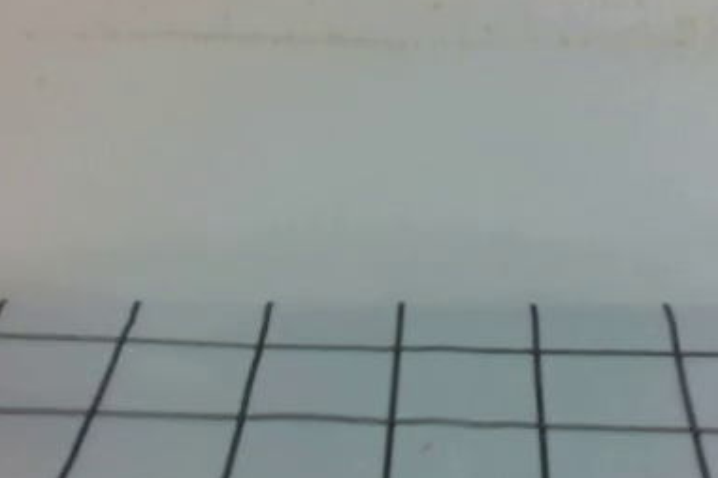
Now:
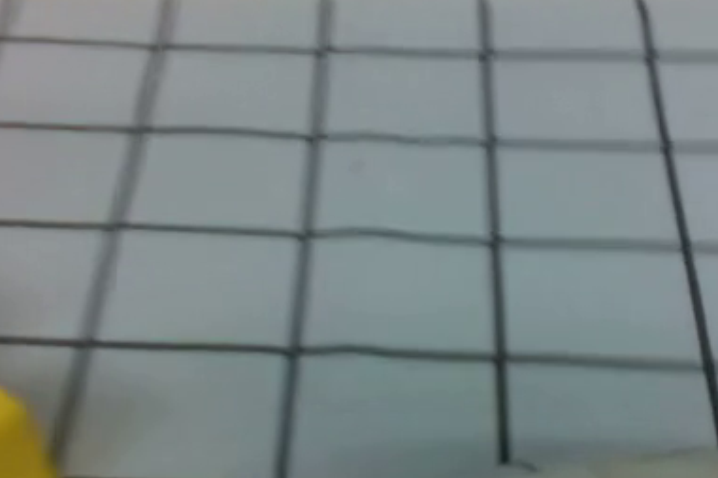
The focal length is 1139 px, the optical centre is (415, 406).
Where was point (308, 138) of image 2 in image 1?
[387, 423]
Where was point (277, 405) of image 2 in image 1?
out of view
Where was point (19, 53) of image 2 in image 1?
[141, 352]
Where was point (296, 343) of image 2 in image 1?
out of view
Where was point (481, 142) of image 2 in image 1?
[535, 426]
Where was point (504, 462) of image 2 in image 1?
out of view
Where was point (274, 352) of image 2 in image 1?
out of view
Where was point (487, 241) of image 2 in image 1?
out of view
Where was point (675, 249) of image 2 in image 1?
out of view
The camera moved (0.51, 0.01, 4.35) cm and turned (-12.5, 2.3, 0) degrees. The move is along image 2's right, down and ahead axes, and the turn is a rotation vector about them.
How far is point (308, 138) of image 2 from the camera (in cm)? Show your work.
Match in image 1: (387, 423)
Lens distortion: small
Corrected for the turn = (387, 423) rotated by (12.5, -2.3, 0) degrees = (340, 171)
Shift in y = 171 - 138 = 33 px
Pixels from centre = 171 - 406 = -235 px
Depth = (focal length · move down - pixels from centre · move ahead) / shift = (1139 · 0.01 - (-235) · 4.35) / 33 = (11.39 - (-1022.25)) / 33 = 1033.64 / 33 = 31.3 cm
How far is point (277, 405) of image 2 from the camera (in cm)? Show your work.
Match in image 1: out of view, so can't triangulate
Depth ≈ 25.7 cm
